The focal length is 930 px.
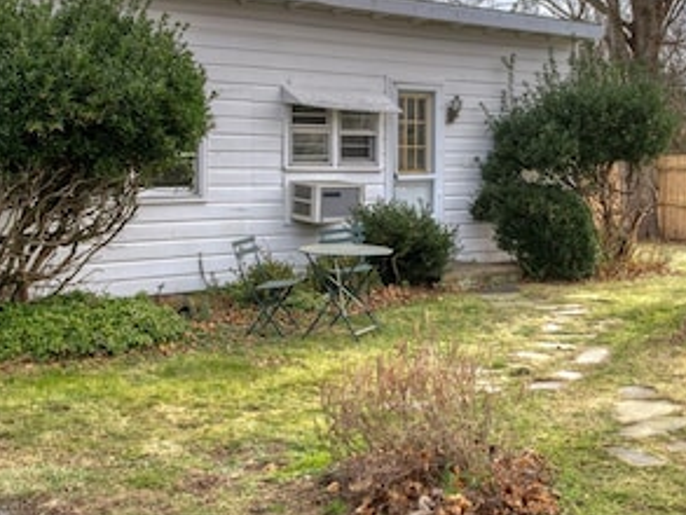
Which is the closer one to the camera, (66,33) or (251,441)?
(251,441)

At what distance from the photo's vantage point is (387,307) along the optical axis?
29.0 ft

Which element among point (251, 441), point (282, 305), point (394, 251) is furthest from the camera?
point (394, 251)

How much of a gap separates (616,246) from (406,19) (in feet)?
12.4

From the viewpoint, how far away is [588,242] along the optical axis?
34.1 feet

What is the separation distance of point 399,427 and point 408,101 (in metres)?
7.30

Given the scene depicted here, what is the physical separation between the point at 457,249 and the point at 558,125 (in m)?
1.79

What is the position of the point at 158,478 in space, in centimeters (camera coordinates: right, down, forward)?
(-79, 95, 422)

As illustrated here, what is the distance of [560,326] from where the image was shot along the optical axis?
25.5 ft

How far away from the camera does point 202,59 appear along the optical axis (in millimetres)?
8942

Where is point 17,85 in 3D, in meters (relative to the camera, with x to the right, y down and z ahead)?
(-2.16, -1.16, 6.32)

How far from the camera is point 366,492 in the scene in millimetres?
3680

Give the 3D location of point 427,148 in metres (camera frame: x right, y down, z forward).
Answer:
(0.99, -1.27, 10.75)

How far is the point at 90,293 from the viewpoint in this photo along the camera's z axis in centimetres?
809

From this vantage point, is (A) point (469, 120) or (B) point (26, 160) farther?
(A) point (469, 120)

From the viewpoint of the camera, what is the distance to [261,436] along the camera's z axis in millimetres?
4852

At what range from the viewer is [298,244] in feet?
32.1

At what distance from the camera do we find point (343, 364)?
643 centimetres

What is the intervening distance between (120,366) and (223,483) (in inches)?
107

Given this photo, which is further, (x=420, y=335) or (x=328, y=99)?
(x=328, y=99)

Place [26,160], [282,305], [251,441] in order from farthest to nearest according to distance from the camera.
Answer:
[282,305]
[26,160]
[251,441]

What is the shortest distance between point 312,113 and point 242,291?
219 cm

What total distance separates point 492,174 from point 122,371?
569 centimetres
